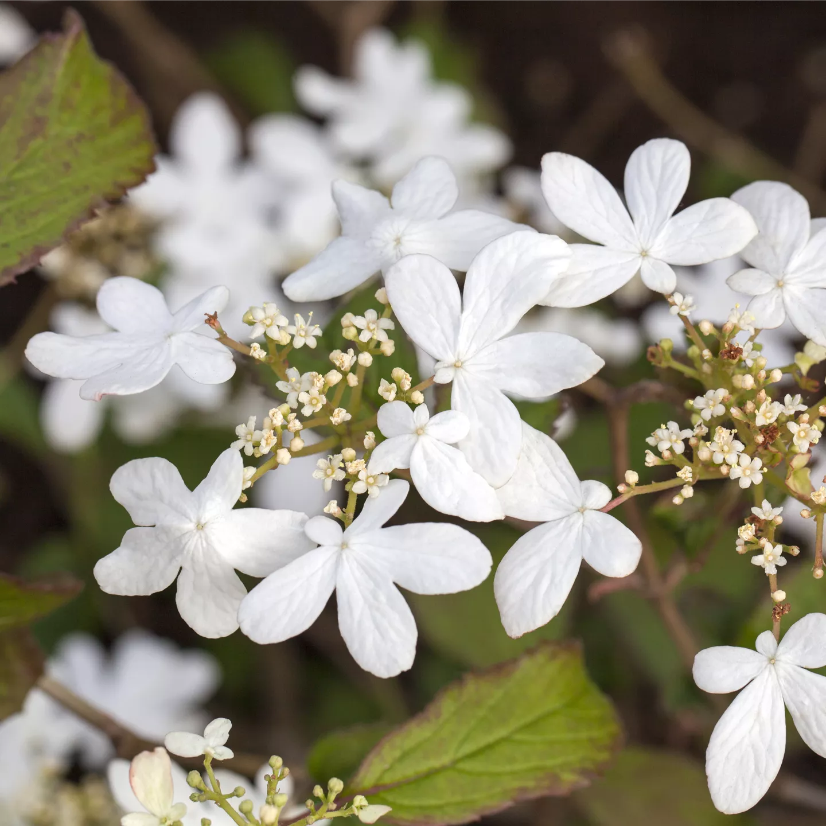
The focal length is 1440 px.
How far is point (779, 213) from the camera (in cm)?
23.6
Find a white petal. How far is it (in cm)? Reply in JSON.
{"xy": [747, 746], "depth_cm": 21.5}
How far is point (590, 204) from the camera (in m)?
0.23
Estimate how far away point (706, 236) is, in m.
0.23
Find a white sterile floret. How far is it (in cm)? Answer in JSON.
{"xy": [489, 339], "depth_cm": 21.9}
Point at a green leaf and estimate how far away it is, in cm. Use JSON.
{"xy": [343, 751], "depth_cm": 26.9}
